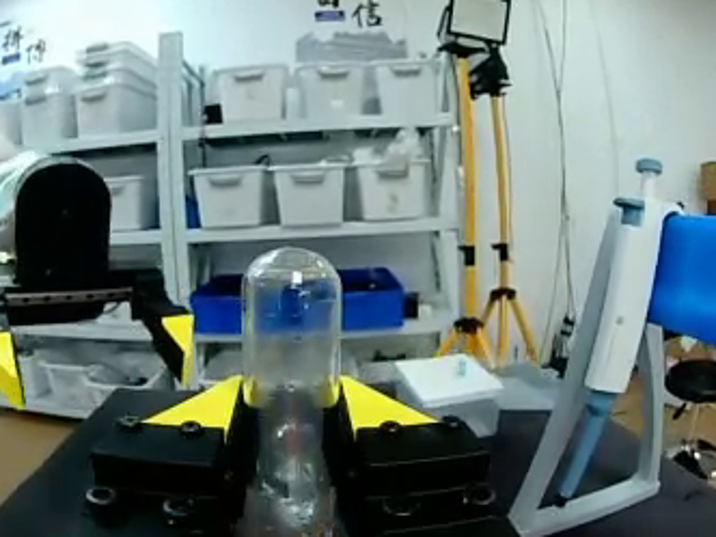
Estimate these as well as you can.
What is the distance between the camera and the spot at pixel (190, 333)? (in centimeters) 24 cm
Figure out whether the spot at pixel (152, 193) or the spot at pixel (602, 171) is nearer the camera. the spot at pixel (152, 193)
How far does the spot at pixel (535, 464) lie from the point of view of this shot? (in centimeters) 33 cm
Tell me the distance from the camera to the spot at pixel (128, 216). (in centimeters) 174 cm
In this picture, how far from the camera is the spot at pixel (233, 193)? (in centimeters) 168 cm
What is the depth value of the spot at pixel (445, 322)? (in centimeters) 186 cm
